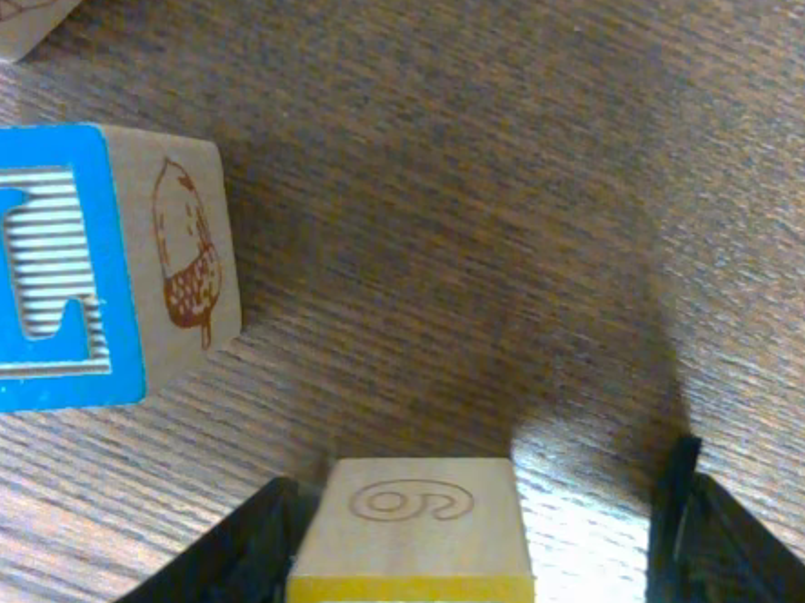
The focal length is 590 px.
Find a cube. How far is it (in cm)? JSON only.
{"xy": [60, 293], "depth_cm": 6.2}
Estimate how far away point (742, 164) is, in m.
0.091
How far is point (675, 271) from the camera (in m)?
0.094
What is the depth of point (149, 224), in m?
0.066
